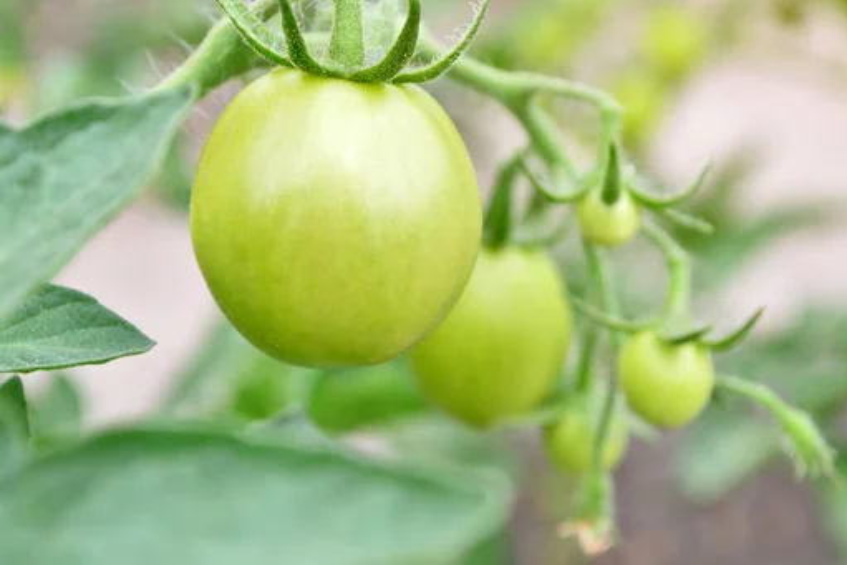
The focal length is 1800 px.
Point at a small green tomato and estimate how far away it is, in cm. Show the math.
Location: (498, 338)
Edge pixels: (454, 415), (547, 255)
Apparent size = sqrt((547 - 454)**2 + (415 - 255)**2) = 185 px
True size ~ 3.8 cm
Distance = focal length * true size / apparent size = 1800 * 3.8 / 185 = 37.0 cm
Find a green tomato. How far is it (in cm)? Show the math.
Location: (333, 216)
Edge pixels: (280, 70), (387, 358)
Apparent size = sqrt((387 - 280)**2 + (358 - 70)**2) = 307 px
True size ~ 4.8 cm
Distance = focal length * true size / apparent size = 1800 * 4.8 / 307 = 28.1 cm
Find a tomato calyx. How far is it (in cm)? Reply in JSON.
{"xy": [343, 28], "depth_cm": 28.7}
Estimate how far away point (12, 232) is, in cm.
23.6
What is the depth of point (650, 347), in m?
0.33
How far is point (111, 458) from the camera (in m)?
0.22
